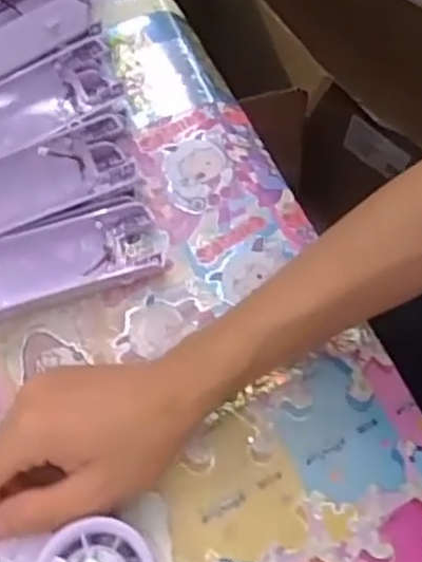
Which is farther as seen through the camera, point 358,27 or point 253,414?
point 358,27

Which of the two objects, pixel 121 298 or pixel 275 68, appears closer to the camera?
pixel 121 298

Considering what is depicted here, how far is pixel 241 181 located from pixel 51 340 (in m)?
0.161

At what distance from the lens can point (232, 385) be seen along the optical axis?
0.371 meters

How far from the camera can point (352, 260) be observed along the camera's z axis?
1.198ft

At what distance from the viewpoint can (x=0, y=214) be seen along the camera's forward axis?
0.441 meters

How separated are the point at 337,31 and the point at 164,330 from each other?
50.4 cm

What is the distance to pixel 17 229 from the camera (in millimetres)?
431

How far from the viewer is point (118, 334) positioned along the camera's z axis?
1.435 feet

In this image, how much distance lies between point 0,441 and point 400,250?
0.734ft

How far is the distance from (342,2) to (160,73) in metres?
0.247

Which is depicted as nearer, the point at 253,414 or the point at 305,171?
the point at 253,414

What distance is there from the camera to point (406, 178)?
374 mm

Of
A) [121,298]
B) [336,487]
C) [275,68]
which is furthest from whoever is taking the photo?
[275,68]

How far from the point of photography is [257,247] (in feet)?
1.484

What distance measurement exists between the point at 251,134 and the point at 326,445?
224 millimetres

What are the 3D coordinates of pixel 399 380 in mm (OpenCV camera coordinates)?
(119, 63, 432)

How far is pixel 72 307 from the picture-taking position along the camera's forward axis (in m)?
0.443

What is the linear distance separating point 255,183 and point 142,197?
77 millimetres

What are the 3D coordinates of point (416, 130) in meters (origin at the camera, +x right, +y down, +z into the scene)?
(0.245, -0.180, 0.801)

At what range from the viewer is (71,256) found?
0.455m

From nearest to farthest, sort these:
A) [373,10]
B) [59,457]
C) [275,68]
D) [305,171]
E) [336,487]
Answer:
[59,457], [336,487], [373,10], [275,68], [305,171]

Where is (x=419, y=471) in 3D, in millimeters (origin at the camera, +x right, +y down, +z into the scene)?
(124, 112, 410)
